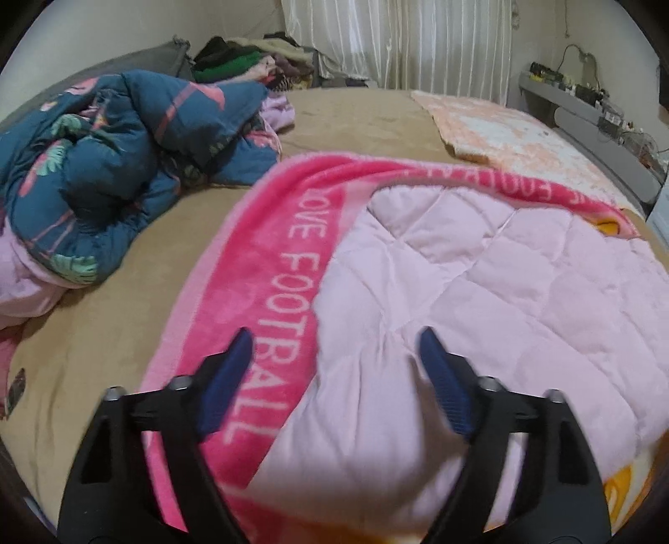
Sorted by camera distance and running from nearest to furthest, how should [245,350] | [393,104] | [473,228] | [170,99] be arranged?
[245,350]
[473,228]
[170,99]
[393,104]

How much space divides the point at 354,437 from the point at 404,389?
33mm

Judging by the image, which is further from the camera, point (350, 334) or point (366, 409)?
point (350, 334)

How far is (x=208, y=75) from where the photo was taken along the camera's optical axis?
1.21m

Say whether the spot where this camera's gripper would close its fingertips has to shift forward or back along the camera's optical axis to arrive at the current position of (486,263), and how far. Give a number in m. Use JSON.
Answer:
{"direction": "forward", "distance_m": 0.040}

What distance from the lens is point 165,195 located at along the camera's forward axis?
0.44m

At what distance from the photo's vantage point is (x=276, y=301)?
0.916ft

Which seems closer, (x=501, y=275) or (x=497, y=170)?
(x=501, y=275)

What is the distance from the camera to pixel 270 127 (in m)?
0.60

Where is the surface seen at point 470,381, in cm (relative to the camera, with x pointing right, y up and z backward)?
(4.6, -3.9, -7.2)

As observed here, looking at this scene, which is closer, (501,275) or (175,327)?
(501,275)

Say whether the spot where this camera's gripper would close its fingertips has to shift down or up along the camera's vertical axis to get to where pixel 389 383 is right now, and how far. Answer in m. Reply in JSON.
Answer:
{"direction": "down", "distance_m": 0.021}

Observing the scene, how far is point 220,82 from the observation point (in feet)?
4.12

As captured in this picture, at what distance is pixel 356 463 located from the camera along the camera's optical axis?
88 mm

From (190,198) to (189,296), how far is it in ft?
0.92

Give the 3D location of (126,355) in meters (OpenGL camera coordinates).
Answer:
(-0.274, -0.118, -0.241)

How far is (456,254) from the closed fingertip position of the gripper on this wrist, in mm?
126

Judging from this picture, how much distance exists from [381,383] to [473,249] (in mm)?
140

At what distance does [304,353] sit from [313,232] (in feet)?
0.55

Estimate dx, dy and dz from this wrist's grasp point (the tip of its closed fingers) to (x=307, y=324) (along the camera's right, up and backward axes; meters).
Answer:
(-0.028, -0.024, -0.127)

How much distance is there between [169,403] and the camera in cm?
5.9

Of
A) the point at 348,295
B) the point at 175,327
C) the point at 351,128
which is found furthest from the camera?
the point at 351,128

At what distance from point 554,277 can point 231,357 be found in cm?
21.3

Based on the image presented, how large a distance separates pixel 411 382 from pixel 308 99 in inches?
47.24

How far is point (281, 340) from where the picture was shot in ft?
0.81

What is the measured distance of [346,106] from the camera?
2.799 ft

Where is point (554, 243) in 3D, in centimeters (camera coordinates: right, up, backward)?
(19.1, 2.0, -16.2)
